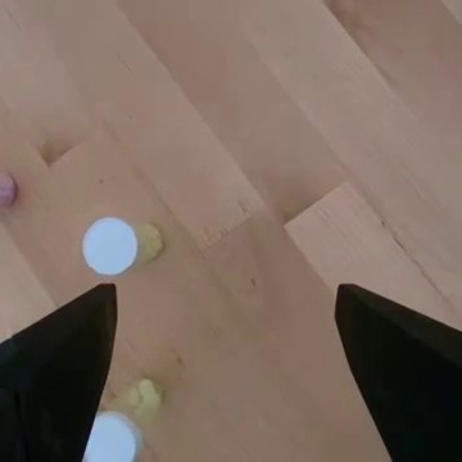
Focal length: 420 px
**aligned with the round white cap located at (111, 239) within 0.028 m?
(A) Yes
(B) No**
(B)

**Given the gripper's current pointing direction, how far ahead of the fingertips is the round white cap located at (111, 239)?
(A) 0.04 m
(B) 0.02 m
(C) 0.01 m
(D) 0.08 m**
(D)

